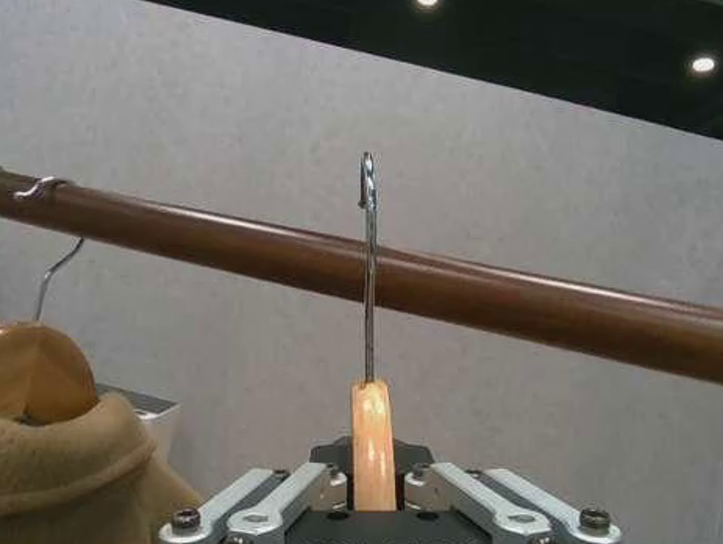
What is the depth value of the surface at <46, 53> in inches? Just the number. Answer: 31.5
How far away does the surface at <413, 121> sit from the point where this was shot in inches? Just the number. Answer: 32.1
Estimate the camera's range to the surface at <502, 157>. (in inches) Just the number. Answer: 32.3
does the surface at <10, 118> sit further than 74 in away from the lens Answer: Nope
How distant is the surface at <689, 496> from the surface at <502, 157> in inches? Just the number. Answer: 22.7
So how far away from us is the surface at <349, 80> in this picture in inches? Just the number. Answer: 32.3
What distance is the surface at <514, 205> from the camera at in inches? Just the number. Answer: 32.1
